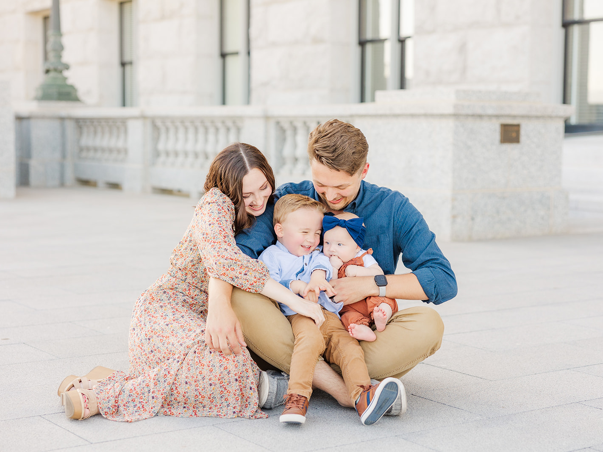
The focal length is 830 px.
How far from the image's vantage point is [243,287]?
3392mm

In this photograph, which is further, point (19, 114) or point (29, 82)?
point (29, 82)

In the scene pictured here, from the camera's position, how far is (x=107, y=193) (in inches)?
553

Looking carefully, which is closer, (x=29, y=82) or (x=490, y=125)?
(x=490, y=125)

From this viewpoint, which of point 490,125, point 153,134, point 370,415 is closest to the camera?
point 370,415

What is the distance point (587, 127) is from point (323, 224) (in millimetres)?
9572

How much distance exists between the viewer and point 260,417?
3.32 meters

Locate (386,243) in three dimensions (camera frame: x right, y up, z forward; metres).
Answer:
(0.37, -0.08, 3.67)

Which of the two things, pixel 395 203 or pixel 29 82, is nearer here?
pixel 395 203

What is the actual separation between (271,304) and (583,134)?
381 inches

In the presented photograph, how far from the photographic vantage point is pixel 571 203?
11.1 meters

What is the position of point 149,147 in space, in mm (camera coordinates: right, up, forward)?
(-2530, 1304, 13851)

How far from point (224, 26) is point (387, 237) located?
14336 millimetres

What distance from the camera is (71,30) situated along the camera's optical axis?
20.4 m

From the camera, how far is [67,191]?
14338 mm

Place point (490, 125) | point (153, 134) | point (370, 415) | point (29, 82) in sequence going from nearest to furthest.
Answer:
point (370, 415) < point (490, 125) < point (153, 134) < point (29, 82)

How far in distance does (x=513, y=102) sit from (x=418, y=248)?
5.60 meters

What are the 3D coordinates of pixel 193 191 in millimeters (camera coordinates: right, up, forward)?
(-1674, 536, 12854)

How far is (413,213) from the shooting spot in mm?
3629

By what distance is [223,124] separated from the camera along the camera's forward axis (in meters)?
12.4

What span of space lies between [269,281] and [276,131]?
795 cm

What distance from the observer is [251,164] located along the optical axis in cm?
352

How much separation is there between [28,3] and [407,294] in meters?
21.6
